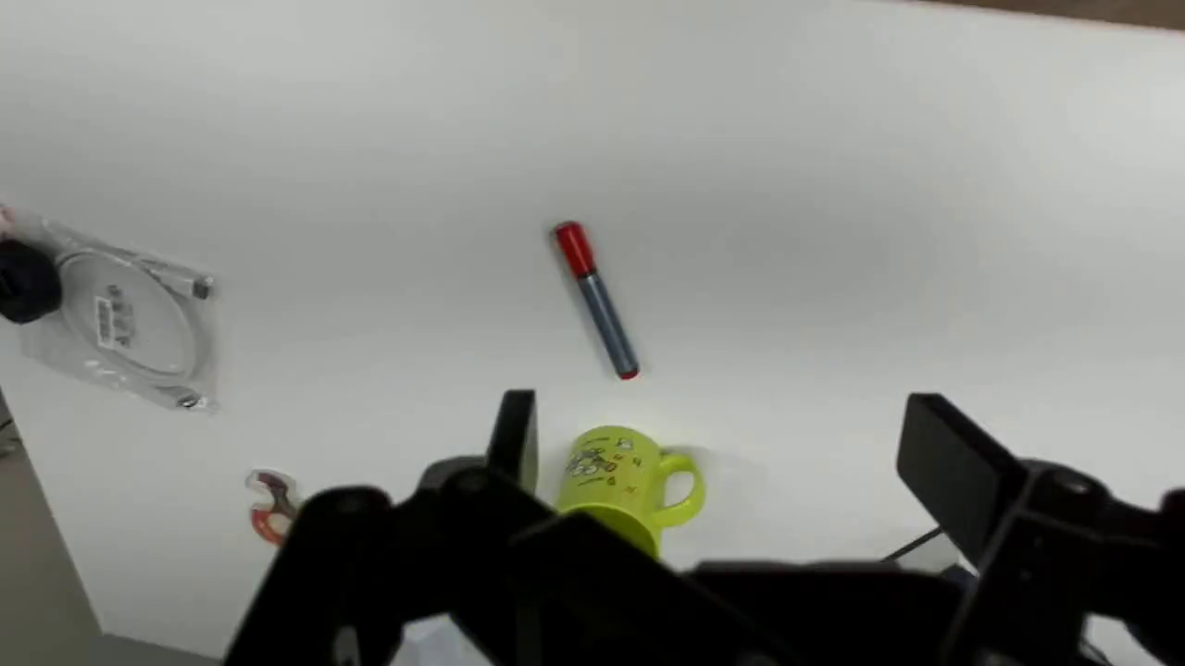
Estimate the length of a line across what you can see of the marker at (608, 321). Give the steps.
Real size ≈ 13.0 cm
Endpoints: (563, 223), (634, 376)
Size in pixels = √((634 − 563)² + (376 − 223)²) = 169 px
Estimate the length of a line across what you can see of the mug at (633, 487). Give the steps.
Real size ≈ 10.8 cm
Endpoints: (567, 456), (694, 516)
Size in pixels = √((694 − 567)² + (516 − 456)²) = 140 px
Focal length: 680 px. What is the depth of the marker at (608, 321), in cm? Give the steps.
Depth = focal length × real size / size in pixels = 680 × 13.0 / 169 = 52.3 cm
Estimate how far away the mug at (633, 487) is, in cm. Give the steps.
Depth = focal length × real size / size in pixels = 680 × 10.8 / 140 = 52.5 cm
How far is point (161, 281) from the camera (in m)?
0.561
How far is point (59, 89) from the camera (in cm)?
49.2
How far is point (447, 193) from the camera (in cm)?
48.7
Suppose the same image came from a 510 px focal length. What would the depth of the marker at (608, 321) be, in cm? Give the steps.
Depth = focal length × real size / size in pixels = 510 × 13.0 / 169 = 39.2 cm
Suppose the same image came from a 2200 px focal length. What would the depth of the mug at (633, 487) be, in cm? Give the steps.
Depth = focal length × real size / size in pixels = 2200 × 10.8 / 140 = 169.7 cm
